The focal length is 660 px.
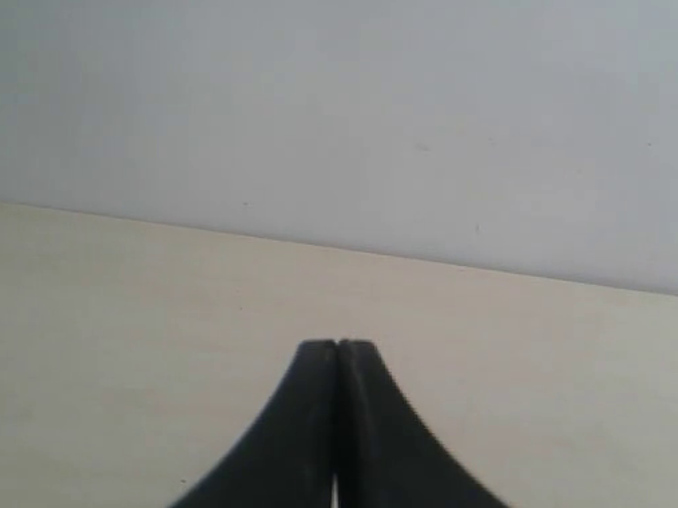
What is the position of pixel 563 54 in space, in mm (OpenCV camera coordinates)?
(212, -189, 616)

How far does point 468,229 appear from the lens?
70.4cm

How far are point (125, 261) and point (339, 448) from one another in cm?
54.3

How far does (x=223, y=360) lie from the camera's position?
19.66 inches

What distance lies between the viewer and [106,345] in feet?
1.608

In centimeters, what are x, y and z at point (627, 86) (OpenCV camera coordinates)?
(27.7, -16.1, 62.9)

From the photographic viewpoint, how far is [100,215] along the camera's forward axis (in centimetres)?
68.8

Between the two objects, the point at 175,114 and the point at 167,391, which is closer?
the point at 167,391

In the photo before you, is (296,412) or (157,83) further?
(157,83)

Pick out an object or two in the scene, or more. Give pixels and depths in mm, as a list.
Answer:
- table (71,350): 478 mm

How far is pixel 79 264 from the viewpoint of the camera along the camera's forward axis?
591mm

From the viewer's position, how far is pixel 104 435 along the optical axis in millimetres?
410

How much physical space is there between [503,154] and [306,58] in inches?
8.64

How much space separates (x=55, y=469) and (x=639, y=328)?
558 mm

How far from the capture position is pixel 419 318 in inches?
24.02

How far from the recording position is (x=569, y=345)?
2.034ft

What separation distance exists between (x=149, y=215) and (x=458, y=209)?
0.328 meters
